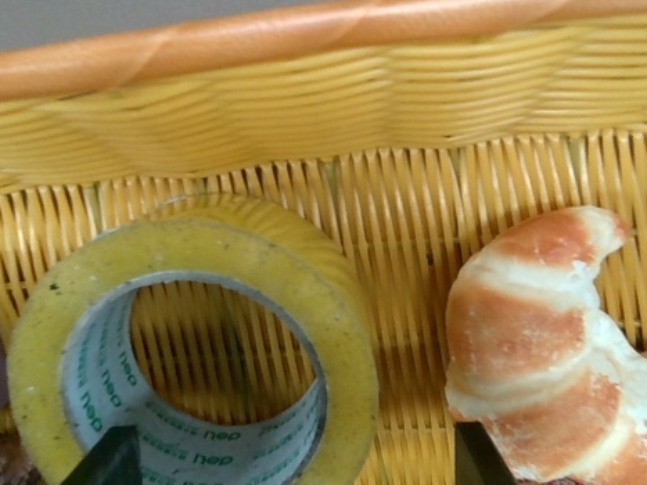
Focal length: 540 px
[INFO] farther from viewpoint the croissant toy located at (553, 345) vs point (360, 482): point (360, 482)
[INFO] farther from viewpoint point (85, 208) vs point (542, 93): point (85, 208)
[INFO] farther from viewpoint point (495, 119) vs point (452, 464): point (452, 464)
